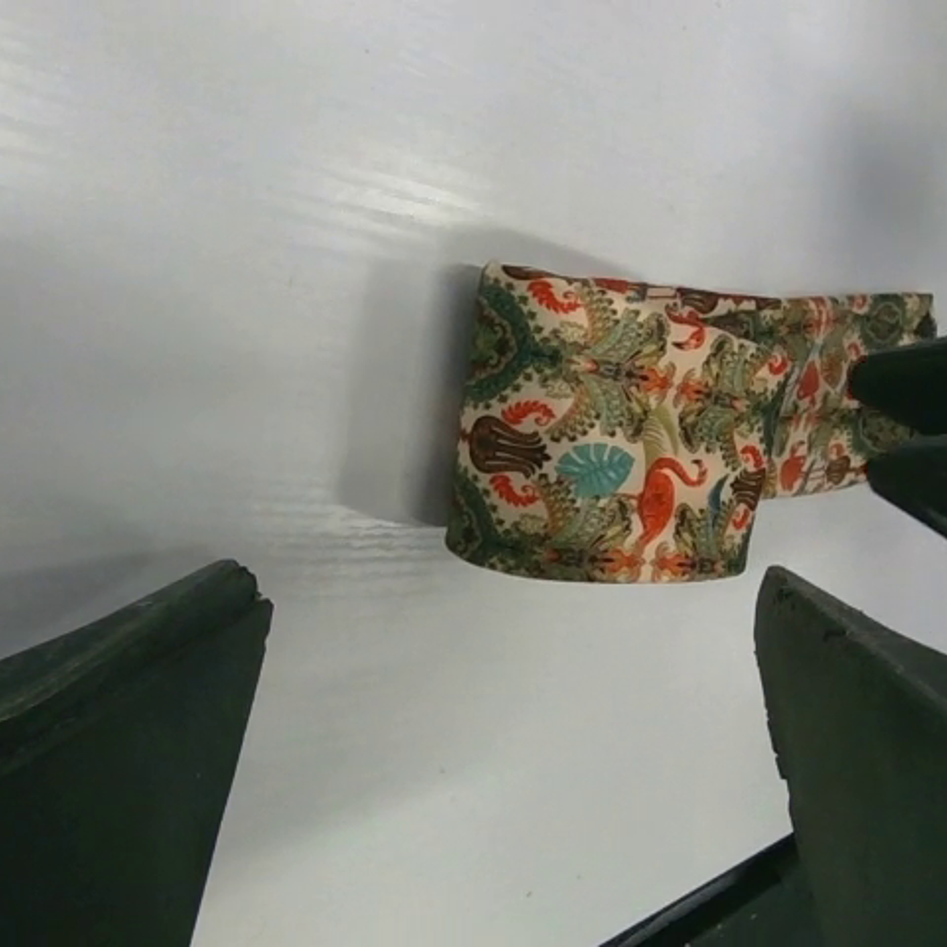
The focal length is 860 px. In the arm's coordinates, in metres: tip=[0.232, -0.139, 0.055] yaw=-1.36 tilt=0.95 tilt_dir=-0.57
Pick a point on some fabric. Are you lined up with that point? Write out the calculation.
Fabric: pixel (663, 409)
Spot straight below the gripper: (351, 516)
Error right in the picture ~ 0.049 m
Error up in the picture ~ 0.023 m
Picture right, in the arm's axes = (cos(yaw), sin(yaw)) = (cos(-1.36), sin(-1.36)) = (0.209, -0.978)
Picture up, in the arm's axes = (-sin(yaw), cos(yaw)) = (0.978, 0.209)
Move = error right * picture right + error up * picture up = 0.049 * (0.209, -0.978) + 0.023 * (0.978, 0.209) = (0.033, -0.043) m
Goal = tip + move = (0.232, -0.139) + (0.033, -0.043) = (0.265, -0.182) m
Length of the move = sqrt(0.033**2 + (-0.043)**2) = 0.054 m
Lined up (within 0.02 m)? 0.054 >= 0.02, so no
